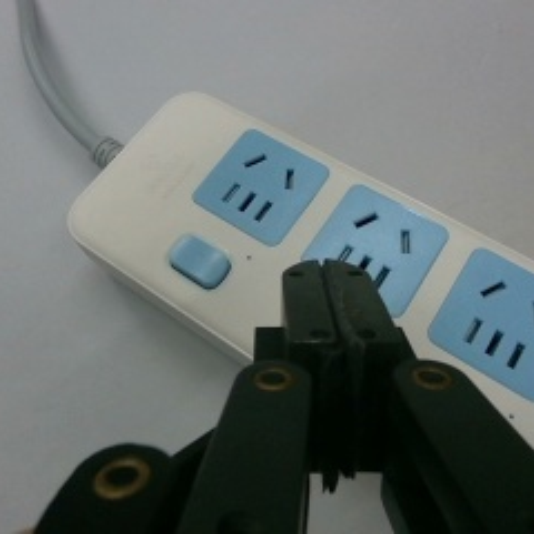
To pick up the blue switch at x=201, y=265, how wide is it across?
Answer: 0.01 meters
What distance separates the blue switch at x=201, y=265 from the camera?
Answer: 0.15 meters
